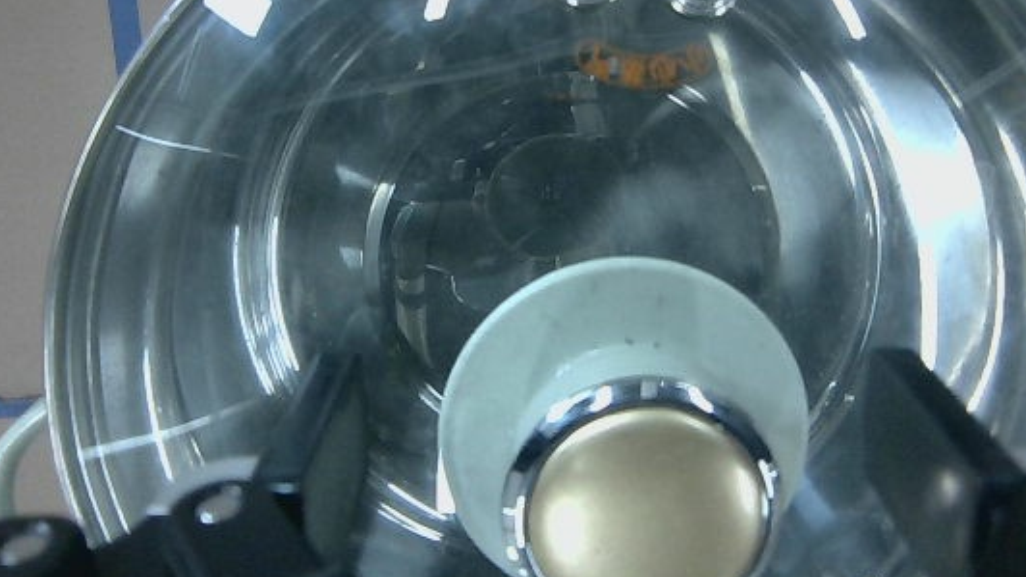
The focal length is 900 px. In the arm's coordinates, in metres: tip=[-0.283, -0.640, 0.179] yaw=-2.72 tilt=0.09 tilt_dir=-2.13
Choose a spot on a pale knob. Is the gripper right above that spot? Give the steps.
Pale knob: at (639, 489)
Spot straight below the gripper: (612, 383)
Error right in the image ≈ 0.002 m
Error up in the image ≈ -0.008 m
Image right, in the arm's axes = (cos(yaw), sin(yaw)) = (cos(-2.72), sin(-2.72)) = (-0.912, -0.409)
Image up, in the arm's axes = (-sin(yaw), cos(yaw)) = (0.409, -0.912)
Move = error right · image right + error up · image up = 0.002 · (-0.912, -0.409) + (-0.008) · (0.409, -0.912) = (-0.005, 0.006) m
Target = tip + move = (-0.283, -0.640) + (-0.005, 0.006) = (-0.288, -0.634) m
Distance to move = √((-0.005)² + 0.006²) = 0.008 m
Lined up (within 0.02 m)? 0.008 < 0.02, so yes
